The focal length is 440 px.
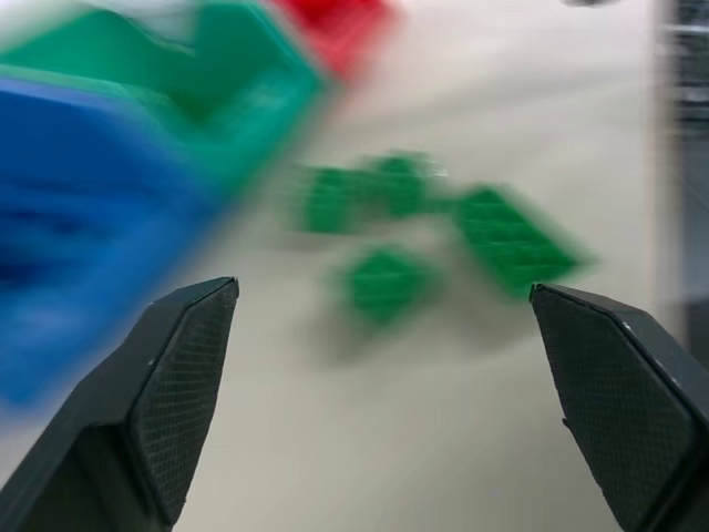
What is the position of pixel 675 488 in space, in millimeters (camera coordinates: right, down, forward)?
(44, 30, 59)

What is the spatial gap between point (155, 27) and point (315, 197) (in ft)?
0.576

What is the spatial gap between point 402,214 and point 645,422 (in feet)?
0.565

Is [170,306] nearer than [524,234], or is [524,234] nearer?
[170,306]

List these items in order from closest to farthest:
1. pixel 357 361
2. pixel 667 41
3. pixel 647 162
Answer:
pixel 357 361 → pixel 647 162 → pixel 667 41

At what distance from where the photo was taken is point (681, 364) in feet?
0.210

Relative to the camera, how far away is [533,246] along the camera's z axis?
0.190 meters

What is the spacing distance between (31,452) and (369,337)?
13.4 cm

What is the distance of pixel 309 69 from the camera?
0.272 meters

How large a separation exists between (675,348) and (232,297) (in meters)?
0.083

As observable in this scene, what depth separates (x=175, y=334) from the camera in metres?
0.068

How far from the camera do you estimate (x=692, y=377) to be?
2.44 inches

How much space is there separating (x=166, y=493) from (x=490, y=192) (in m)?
0.193

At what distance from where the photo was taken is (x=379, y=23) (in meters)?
0.337

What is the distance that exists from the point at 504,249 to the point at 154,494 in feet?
0.542

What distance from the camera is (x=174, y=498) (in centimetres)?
6.7

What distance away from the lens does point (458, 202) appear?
21.6 cm

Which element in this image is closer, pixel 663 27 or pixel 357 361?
pixel 357 361

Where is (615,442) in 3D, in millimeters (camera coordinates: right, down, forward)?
(42, 28, 70)

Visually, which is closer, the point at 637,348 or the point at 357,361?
the point at 637,348

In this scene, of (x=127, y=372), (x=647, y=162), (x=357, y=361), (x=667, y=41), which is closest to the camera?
(x=127, y=372)

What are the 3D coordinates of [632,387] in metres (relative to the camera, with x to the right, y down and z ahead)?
(0.043, 0.018, 0.067)

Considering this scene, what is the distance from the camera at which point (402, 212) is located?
227mm
